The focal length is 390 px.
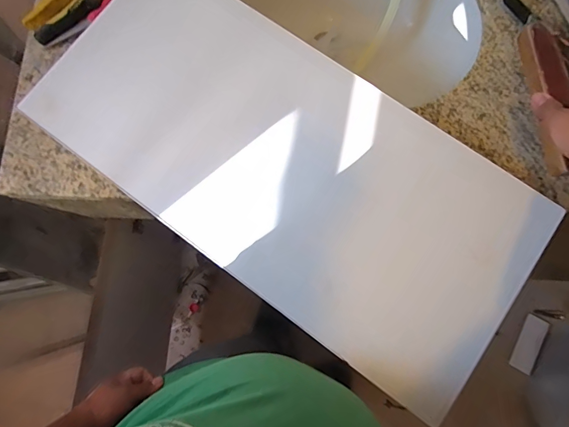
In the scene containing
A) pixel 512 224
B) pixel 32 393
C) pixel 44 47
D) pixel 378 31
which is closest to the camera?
pixel 512 224

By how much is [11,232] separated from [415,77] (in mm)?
1066

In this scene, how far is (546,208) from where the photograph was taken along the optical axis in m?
0.473

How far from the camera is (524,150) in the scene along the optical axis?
0.527 metres

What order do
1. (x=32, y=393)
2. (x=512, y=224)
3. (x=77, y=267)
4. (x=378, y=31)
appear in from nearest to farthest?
(x=512, y=224), (x=378, y=31), (x=32, y=393), (x=77, y=267)

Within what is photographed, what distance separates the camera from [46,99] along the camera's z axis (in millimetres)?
508

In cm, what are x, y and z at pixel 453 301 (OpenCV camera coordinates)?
(20.6, 10.3, 47.9)

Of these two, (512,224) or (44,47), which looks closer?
(512,224)

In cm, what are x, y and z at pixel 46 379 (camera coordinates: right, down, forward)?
(-43.6, 30.1, 76.9)

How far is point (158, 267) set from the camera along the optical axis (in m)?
1.222

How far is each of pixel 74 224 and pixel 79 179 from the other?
735mm

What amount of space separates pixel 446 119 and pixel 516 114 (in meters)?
0.100

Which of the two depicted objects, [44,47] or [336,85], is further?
[44,47]

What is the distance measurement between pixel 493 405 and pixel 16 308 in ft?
5.472

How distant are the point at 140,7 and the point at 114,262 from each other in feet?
1.656

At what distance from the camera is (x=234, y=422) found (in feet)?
0.961

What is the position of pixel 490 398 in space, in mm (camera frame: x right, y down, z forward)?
(678, 595, 1322)

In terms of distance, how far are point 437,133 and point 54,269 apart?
1244 mm

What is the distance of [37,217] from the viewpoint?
3.525 ft

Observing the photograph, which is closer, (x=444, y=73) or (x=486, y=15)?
(x=486, y=15)

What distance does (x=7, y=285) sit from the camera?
1.262 metres

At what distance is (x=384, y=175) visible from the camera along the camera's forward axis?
19.43 inches

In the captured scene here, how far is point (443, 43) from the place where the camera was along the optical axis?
2.216 feet
